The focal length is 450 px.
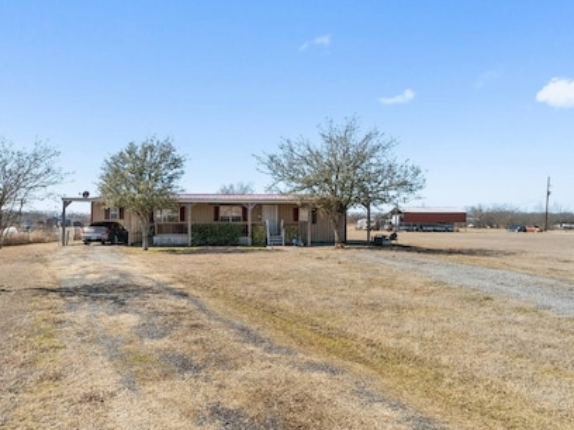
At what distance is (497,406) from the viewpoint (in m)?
5.00

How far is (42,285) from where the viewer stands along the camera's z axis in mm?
11469

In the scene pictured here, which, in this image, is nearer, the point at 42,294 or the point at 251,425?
the point at 251,425

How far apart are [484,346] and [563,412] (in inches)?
80.7

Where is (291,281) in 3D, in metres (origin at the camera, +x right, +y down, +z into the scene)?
(0.10, 1.83, 12.39)

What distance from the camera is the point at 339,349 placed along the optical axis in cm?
686

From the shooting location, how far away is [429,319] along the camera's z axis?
8.44 metres

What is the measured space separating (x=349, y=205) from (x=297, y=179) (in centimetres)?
298

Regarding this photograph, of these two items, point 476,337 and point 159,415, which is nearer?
point 159,415

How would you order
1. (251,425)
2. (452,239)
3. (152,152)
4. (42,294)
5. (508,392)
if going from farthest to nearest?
(452,239) > (152,152) > (42,294) > (508,392) > (251,425)

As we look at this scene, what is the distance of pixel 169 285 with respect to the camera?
38.3ft

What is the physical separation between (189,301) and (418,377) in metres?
5.48

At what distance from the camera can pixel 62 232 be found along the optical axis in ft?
82.7

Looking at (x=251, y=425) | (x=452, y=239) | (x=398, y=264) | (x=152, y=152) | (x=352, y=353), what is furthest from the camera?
(x=452, y=239)

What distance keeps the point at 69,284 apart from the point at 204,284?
11.9 ft

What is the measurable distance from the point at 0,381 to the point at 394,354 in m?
5.12

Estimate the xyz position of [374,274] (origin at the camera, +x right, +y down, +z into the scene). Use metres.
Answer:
(2.54, 1.76, 13.54)

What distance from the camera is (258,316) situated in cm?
875

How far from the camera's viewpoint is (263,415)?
4353 millimetres

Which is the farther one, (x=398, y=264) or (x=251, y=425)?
(x=398, y=264)

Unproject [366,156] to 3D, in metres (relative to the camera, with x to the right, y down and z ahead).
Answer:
(3.96, -2.96, 23.26)

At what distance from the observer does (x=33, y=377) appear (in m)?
5.09

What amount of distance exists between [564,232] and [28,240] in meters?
62.6
